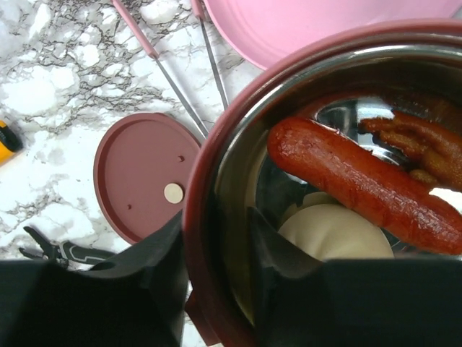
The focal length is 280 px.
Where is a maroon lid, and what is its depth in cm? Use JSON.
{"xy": [146, 153], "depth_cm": 29.1}
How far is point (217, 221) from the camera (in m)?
0.12
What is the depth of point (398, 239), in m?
0.12
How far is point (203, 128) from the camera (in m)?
0.27
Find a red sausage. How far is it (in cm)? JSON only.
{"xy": [310, 151], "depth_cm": 11.7}
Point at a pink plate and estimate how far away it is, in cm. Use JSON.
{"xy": [265, 30], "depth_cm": 23.5}
